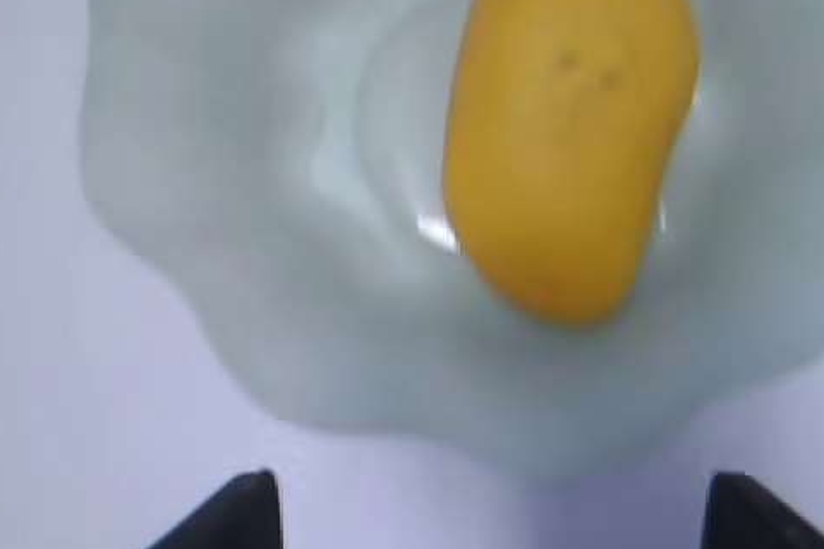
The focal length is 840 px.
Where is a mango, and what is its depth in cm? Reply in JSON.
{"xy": [572, 117], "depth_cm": 20.2}
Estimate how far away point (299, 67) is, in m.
0.26
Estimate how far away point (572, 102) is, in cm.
20.2
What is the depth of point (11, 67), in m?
0.27
